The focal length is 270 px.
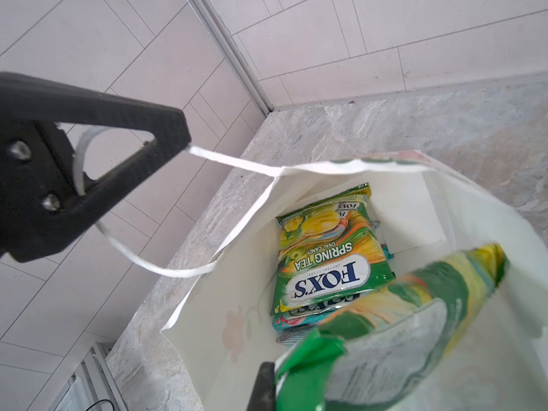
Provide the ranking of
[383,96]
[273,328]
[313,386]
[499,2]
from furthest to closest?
[383,96]
[499,2]
[273,328]
[313,386]

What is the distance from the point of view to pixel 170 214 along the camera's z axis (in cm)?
69.9

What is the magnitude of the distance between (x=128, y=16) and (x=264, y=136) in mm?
367

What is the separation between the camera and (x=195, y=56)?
2.238 ft

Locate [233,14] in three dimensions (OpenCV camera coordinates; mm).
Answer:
(-94, -412, 653)

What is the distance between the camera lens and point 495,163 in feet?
1.181

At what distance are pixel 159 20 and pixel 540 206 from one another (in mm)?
744

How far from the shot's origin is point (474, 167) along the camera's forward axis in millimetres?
372

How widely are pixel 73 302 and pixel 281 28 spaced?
71.6cm

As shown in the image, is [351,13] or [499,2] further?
[351,13]

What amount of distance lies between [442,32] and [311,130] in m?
0.277

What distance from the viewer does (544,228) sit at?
291 mm

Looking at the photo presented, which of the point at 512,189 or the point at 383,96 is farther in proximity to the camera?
the point at 383,96

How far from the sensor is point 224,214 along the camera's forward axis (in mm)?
629

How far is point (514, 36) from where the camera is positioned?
1.329ft

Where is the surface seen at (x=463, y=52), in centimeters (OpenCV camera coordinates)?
(30.9, -23.2, 45.5)

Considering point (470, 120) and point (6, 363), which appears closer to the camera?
point (470, 120)

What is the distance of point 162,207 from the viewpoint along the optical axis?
0.683 m

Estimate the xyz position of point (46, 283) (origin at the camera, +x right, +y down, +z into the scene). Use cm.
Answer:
(-46.2, 14.9, 53.9)

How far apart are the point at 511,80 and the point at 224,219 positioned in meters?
0.557

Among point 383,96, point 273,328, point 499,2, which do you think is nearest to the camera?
point 273,328

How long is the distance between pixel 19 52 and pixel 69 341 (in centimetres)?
53.7

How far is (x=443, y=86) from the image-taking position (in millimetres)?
509
